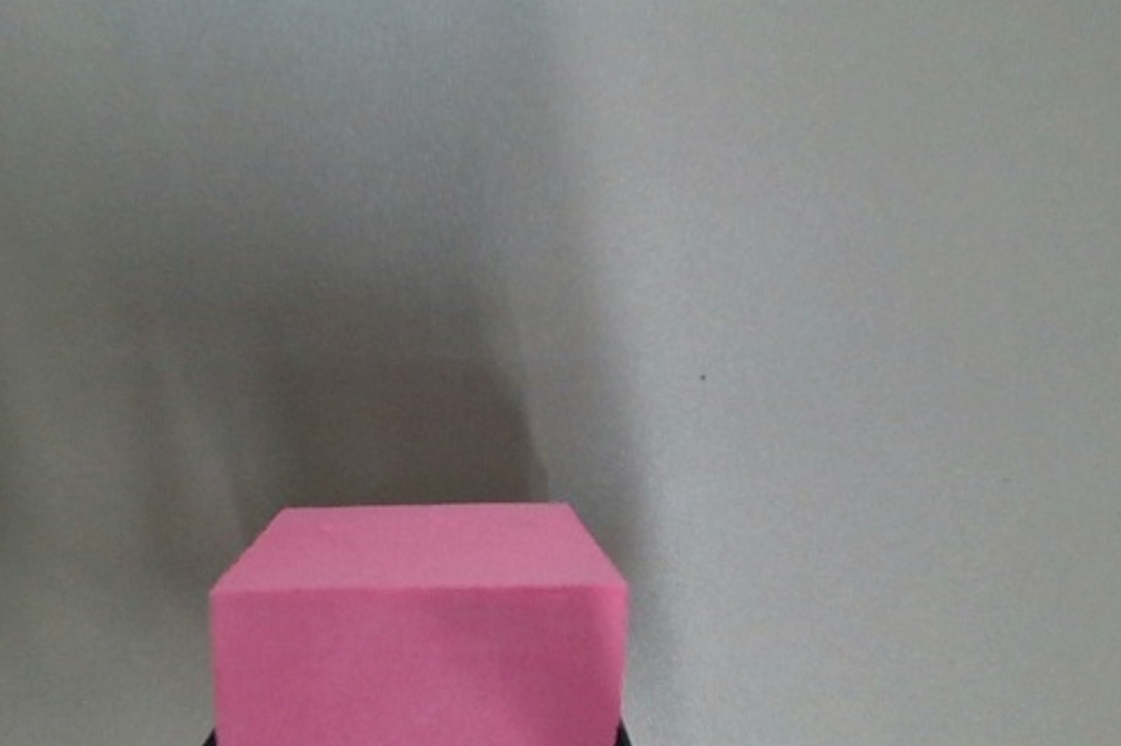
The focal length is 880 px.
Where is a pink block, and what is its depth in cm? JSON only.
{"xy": [417, 660], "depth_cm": 12.0}
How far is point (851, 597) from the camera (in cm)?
20.5
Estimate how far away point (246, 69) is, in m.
0.191
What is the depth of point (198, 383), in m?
0.195
